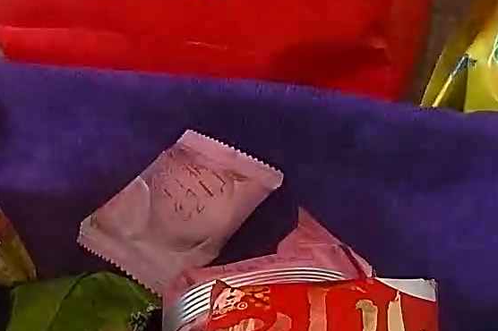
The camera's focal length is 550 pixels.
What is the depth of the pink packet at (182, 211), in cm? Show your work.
True size: about 4.4 cm
Edge pixels: (142, 171), (221, 250)
Size in the image = sqrt((221 - 142)^2 + (250 - 171)^2) = 112 px
Distance from the camera = focal length * true size / size in the image = 550 * 4.4 / 112 = 21.6 cm
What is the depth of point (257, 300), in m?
0.111
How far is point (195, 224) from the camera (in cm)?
20.7
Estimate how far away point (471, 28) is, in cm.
22.7
